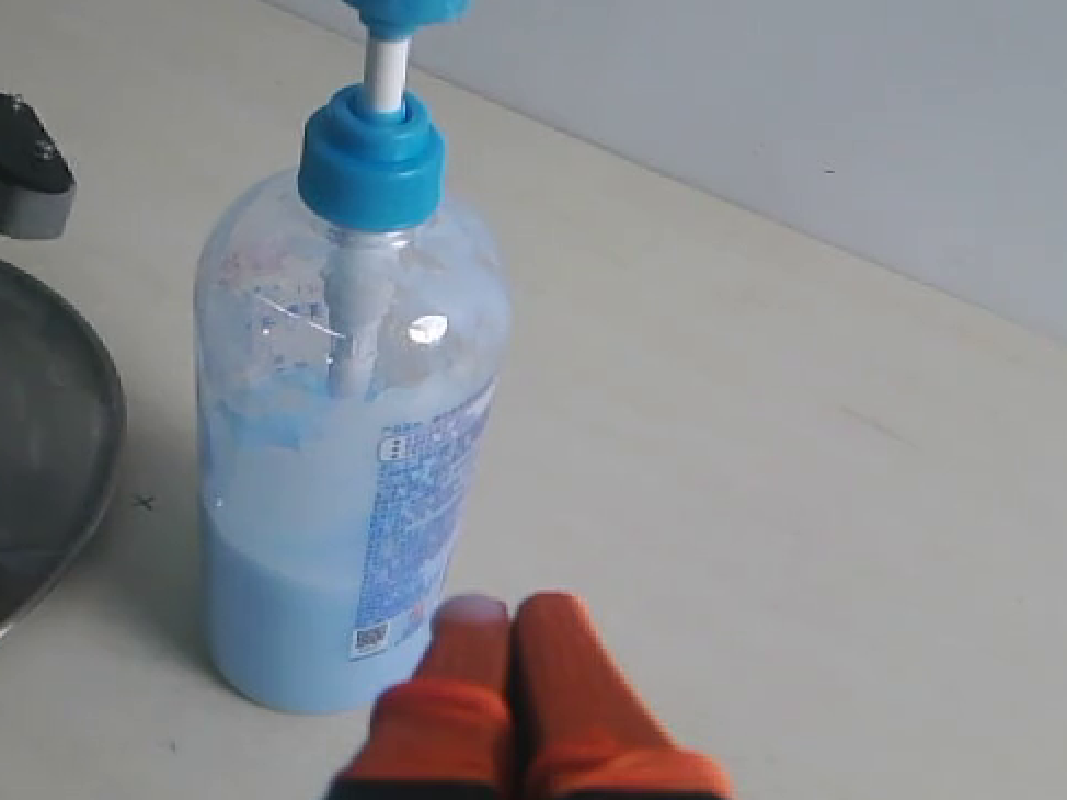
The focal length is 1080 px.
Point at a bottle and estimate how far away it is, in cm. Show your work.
Pixel: (353, 312)
Edge pixels: (196, 303), (507, 303)
Span in pixels = 507 − 196 = 311 px
Actual span ≈ 8.1 cm
Depth = focal length × actual span / span in pixels = 1080 × 8.1 / 311 = 28.1 cm
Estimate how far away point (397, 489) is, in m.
0.292
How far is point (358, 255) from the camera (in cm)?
26.3
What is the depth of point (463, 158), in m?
0.638
